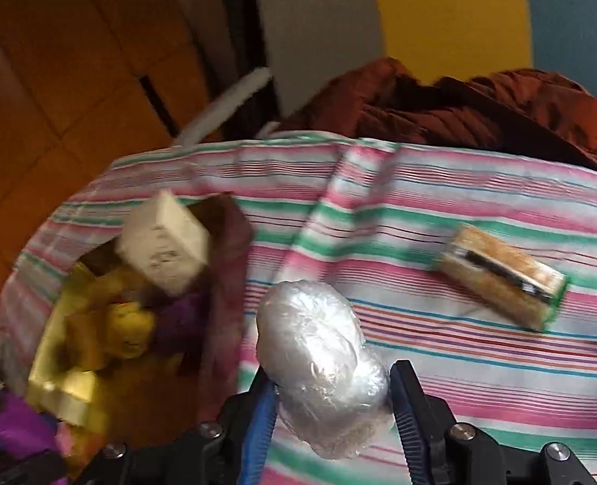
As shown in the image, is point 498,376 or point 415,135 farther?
point 415,135

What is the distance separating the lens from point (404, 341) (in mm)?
216

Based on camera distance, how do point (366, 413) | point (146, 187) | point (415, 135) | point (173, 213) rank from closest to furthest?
point (366, 413)
point (173, 213)
point (415, 135)
point (146, 187)

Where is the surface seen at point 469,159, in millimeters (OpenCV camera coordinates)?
(189, -99, 328)

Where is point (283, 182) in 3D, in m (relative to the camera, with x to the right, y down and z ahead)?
(-0.019, -0.073, 0.398)

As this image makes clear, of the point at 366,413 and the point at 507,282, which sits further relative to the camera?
the point at 507,282

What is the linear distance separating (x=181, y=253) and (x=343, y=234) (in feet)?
0.498

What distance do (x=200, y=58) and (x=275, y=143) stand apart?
3.713 ft

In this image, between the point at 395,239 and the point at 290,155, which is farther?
the point at 290,155

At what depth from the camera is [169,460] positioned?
2.52 inches

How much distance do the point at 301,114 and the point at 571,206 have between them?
46.4 centimetres

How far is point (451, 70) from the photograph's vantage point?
2.304ft

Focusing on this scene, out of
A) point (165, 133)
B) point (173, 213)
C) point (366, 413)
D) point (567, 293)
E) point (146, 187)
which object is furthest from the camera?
point (165, 133)

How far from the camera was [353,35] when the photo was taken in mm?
769

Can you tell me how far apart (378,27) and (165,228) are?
79.3 cm

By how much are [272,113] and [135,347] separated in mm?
978

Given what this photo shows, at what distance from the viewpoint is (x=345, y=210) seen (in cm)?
33.7

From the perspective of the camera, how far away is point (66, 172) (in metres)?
0.874

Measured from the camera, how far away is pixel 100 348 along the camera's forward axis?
282mm

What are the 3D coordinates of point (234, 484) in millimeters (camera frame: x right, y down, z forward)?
(-16, 52, 57)

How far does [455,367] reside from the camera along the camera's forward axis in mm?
191

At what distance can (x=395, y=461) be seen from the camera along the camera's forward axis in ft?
0.532

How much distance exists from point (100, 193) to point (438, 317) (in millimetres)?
776
